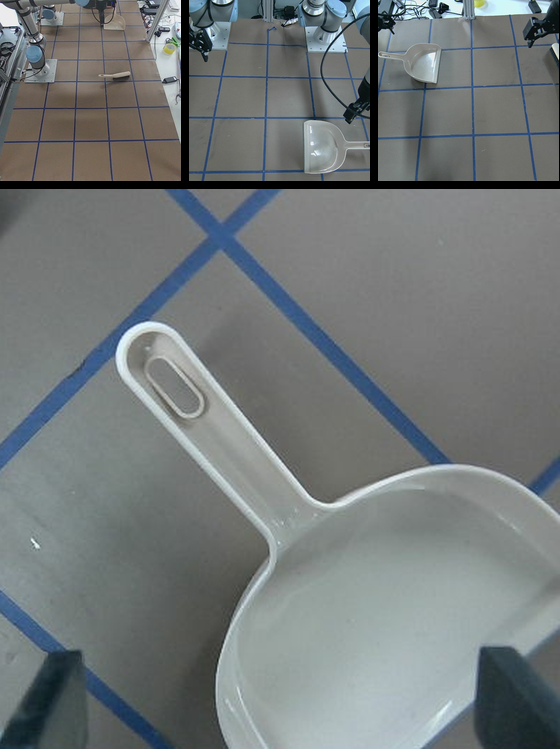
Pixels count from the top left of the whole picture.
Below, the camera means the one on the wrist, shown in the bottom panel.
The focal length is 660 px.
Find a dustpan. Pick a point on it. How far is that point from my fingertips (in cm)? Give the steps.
Where the fingertips would meet: pixel (280, 652), depth ~ 15.9 cm
Dustpan: pixel (391, 638), depth ~ 39.1 cm
Forward = object depth - fingertip depth = 39.1 - 15.9 = 23.2 cm
Right of the fingertips ~ 8.3 cm
Down from the fingertips ~ 4.7 cm
Straight-line distance = sqrt(forward**2 + right**2 + down**2) = sqrt(23.2**2 + 8.3**2 + 4.7**2) = 25.1 cm
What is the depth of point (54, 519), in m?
0.378
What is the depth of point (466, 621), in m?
0.392
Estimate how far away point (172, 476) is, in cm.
38.1
